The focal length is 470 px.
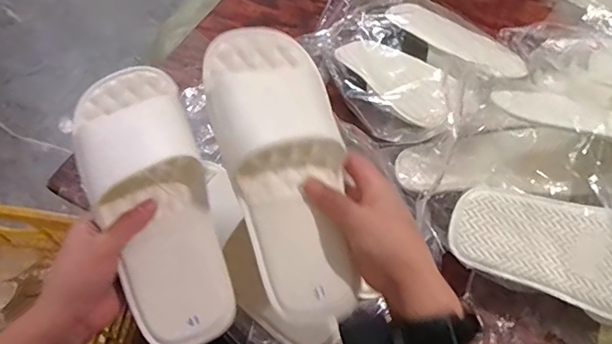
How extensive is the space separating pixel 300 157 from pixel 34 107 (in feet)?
5.651

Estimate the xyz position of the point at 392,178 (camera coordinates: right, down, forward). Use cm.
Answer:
(10.4, 0.8, 57.9)

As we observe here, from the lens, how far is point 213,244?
417 millimetres

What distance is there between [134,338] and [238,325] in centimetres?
66.6

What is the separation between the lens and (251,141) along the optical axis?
354 millimetres

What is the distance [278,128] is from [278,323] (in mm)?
242

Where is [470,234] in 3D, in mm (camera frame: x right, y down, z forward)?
(175, 66, 511)

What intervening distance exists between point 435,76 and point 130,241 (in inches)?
16.45

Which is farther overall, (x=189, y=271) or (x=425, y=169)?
(x=425, y=169)

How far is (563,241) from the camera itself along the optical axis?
1.603ft

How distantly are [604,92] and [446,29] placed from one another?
0.689 ft

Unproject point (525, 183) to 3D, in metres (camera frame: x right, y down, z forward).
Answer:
(0.243, 0.013, 0.535)

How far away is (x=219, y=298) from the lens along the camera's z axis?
401 mm

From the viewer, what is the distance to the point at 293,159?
0.409 m

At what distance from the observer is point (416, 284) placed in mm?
358

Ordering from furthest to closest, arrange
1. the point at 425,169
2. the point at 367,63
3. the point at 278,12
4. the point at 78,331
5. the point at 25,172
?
the point at 25,172 > the point at 278,12 > the point at 367,63 > the point at 425,169 > the point at 78,331

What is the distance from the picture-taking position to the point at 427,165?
58.5 cm

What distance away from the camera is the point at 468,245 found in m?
0.508

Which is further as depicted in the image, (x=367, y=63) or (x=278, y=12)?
(x=278, y=12)

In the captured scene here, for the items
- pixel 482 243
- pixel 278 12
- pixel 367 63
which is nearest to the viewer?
pixel 482 243

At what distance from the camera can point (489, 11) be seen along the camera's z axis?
0.822m

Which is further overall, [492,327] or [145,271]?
[492,327]

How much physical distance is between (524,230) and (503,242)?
24 millimetres
